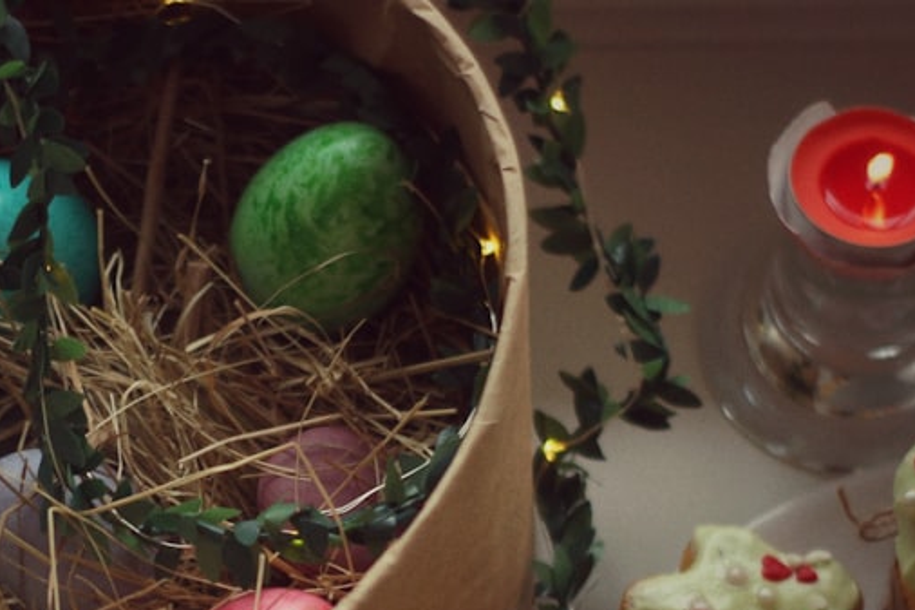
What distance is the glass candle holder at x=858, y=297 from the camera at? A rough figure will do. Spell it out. Sixty-six centimetres.
